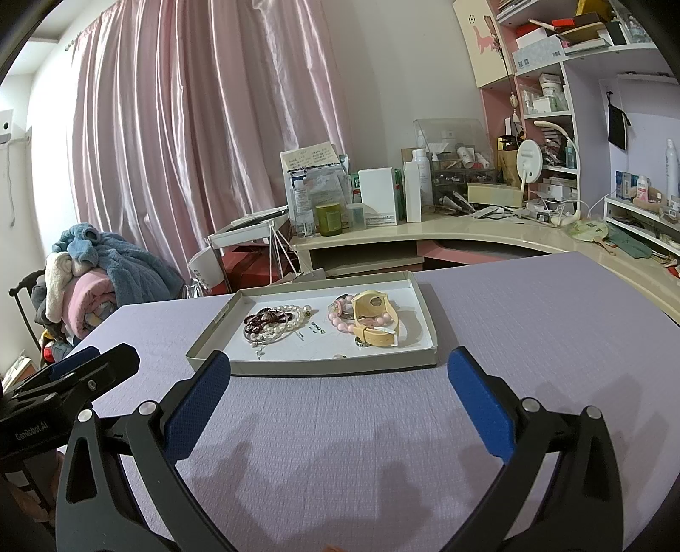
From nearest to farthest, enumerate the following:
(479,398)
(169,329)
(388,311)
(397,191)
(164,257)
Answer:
(479,398) < (388,311) < (169,329) < (397,191) < (164,257)

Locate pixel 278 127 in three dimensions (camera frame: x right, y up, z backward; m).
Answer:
(-0.265, 0.645, -0.985)

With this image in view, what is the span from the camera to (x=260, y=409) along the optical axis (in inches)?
9.07

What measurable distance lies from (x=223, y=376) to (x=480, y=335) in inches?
11.12

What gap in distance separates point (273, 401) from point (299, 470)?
86 millimetres

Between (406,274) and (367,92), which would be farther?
(367,92)

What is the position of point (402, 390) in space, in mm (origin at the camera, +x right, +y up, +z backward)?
(60, -109, -230)

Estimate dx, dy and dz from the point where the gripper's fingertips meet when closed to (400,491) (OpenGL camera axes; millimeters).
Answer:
(42, -117, -7)

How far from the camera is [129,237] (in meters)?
1.078

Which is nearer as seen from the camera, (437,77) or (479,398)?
(479,398)

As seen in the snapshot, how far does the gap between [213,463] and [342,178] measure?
2.653 feet

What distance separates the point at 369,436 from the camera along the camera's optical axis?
18.9cm

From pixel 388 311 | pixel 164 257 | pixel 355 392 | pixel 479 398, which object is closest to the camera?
pixel 479 398

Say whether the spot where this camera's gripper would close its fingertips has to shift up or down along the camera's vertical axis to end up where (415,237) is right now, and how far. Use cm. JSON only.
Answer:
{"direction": "up", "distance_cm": 14.9}

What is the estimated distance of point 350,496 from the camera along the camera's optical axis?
0.455 ft

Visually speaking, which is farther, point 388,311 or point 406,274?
point 406,274

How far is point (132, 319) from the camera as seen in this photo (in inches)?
18.25

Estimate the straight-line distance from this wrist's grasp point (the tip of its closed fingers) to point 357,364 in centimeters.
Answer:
13.2

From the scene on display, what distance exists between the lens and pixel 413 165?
751mm

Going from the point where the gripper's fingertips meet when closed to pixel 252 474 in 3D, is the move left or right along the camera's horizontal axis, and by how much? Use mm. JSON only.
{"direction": "left", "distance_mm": 73}

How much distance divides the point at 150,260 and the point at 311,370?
1.189 meters

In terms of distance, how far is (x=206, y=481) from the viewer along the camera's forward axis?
15.0cm

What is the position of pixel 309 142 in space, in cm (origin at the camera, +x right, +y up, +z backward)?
(-12.7, 57.2, -101.8)

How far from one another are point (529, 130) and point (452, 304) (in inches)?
35.61

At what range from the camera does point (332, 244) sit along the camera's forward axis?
0.755 metres

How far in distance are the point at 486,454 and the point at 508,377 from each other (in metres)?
0.092

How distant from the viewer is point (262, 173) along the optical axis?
1.001 m
